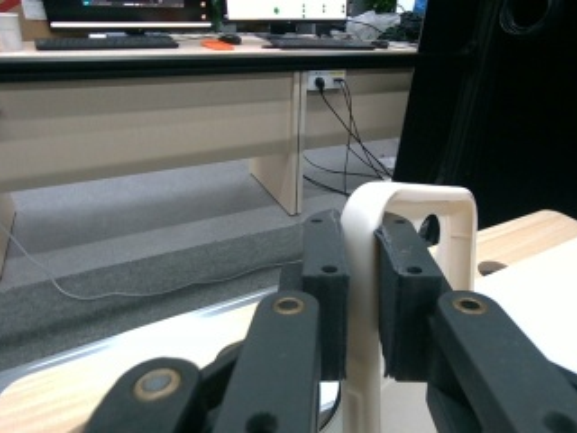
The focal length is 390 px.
The picture puts the case at pixel (410, 204) at a depth of 0.12 m.
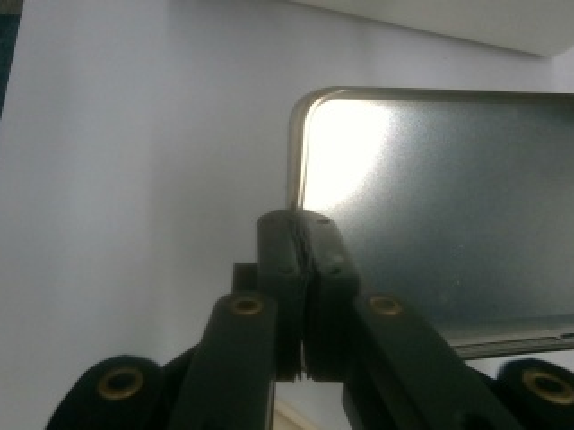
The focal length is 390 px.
The picture puts the point at (164, 300) at a depth of 0.18 m.
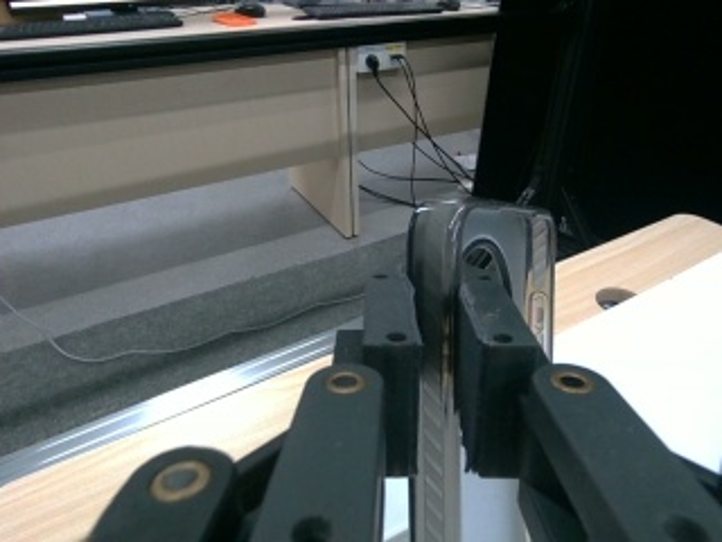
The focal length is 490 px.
The picture puts the case at pixel (513, 238) at a depth of 0.12 m.
